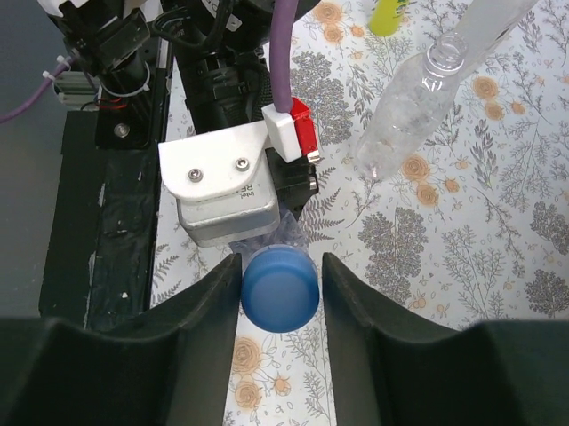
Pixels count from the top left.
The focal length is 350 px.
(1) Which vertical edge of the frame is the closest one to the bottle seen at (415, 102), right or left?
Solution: right
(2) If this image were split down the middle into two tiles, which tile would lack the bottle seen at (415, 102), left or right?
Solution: left
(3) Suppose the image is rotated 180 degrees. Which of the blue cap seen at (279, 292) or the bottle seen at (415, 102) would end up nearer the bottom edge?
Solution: the bottle
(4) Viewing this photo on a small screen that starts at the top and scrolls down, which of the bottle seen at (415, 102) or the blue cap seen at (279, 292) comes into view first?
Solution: the bottle
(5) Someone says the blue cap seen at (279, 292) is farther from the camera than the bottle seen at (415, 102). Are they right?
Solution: no
